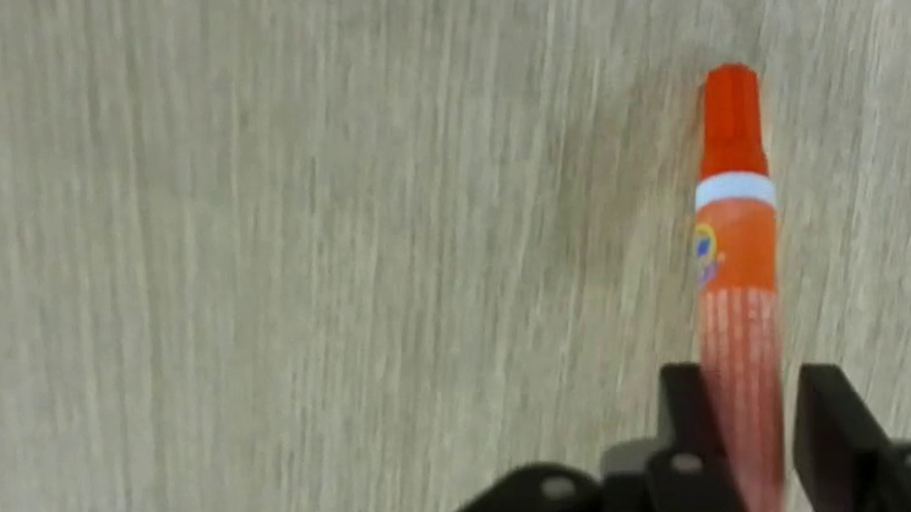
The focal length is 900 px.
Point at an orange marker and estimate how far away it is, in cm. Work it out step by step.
Position in the image: (732, 235)
Edge pixels: (699, 302), (777, 299)
Size in pixels = √((777 − 699)² + (302 − 299)²) = 78 px
Actual size ≈ 1.4 cm
Depth = focal length × actual size / size in pixels = 900 × 1.4 / 78 = 16.2 cm
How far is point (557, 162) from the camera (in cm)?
19.2
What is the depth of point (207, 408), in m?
0.206
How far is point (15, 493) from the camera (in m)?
0.212
